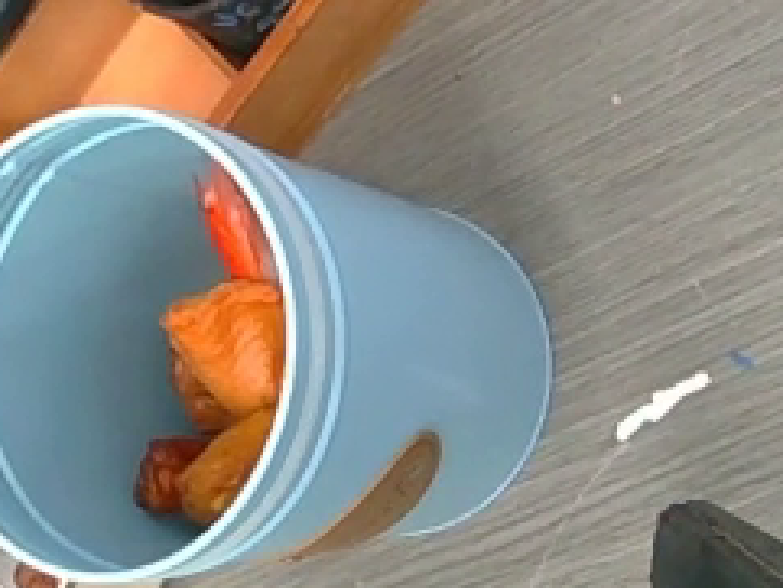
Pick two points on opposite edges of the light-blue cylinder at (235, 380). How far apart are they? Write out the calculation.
Actual span: about 9.0 cm
Opposite edges: (235, 138), (235, 563)
Apparent span = 563 - 138 = 425 px
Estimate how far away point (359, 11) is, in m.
0.394
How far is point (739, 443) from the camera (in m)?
0.359
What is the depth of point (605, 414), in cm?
37.8
